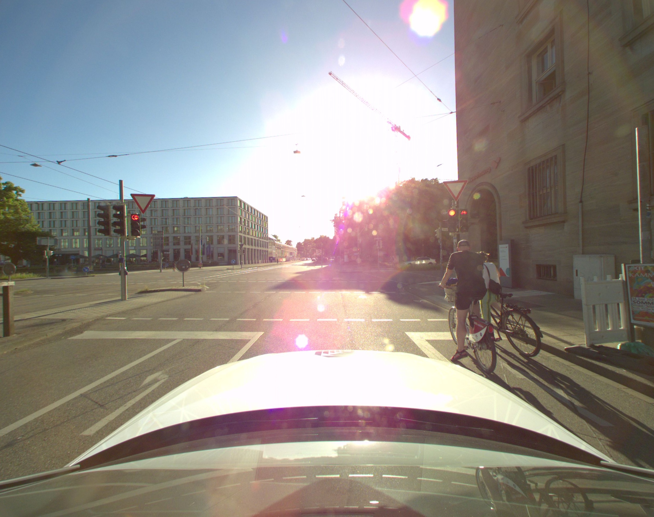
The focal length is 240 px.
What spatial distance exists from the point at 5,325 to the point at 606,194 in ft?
51.4

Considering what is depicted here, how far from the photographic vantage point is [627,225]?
6202 mm

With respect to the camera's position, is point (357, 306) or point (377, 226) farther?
point (377, 226)

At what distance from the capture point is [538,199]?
28.8ft

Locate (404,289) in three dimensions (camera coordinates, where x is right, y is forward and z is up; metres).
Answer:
(3.58, 12.01, -1.59)

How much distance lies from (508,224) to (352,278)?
410 inches

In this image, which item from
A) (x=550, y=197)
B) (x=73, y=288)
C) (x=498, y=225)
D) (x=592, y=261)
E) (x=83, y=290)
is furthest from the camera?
(x=73, y=288)

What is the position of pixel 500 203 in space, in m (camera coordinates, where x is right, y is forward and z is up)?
(7.50, 10.86, 2.35)

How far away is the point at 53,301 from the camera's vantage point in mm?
9964

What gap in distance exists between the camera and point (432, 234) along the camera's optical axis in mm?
42288

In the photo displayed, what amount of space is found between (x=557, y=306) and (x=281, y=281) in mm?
13876

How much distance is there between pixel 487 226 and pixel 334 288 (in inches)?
365

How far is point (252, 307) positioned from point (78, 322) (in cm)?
407

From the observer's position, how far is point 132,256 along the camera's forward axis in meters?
78.3

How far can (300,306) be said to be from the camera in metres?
7.95

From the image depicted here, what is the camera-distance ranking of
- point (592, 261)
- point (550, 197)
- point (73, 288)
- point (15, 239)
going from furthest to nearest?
point (15, 239)
point (73, 288)
point (550, 197)
point (592, 261)

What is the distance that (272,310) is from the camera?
7385 mm

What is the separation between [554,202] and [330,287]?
9603mm

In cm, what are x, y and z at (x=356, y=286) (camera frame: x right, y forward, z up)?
(140, 1350, -161)

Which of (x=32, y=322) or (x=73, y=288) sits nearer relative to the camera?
(x=32, y=322)

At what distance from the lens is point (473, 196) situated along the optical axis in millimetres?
12989

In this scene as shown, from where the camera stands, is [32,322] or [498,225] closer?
[32,322]

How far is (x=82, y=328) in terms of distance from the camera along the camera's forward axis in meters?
5.65
